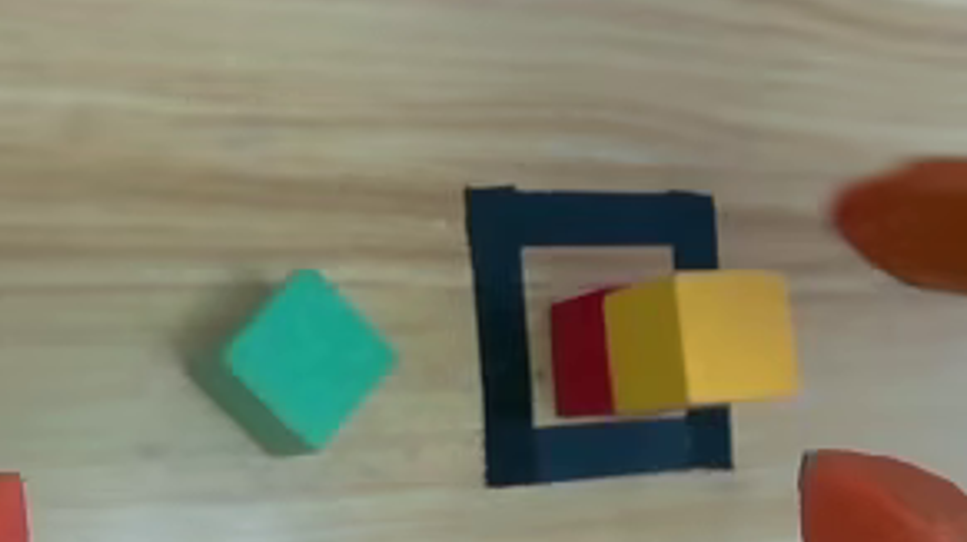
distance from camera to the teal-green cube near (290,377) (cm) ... 37.9
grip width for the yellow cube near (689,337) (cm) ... 3.8
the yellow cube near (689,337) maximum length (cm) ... 5.4
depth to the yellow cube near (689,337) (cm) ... 38.1
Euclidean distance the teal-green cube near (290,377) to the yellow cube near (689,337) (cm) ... 11.7
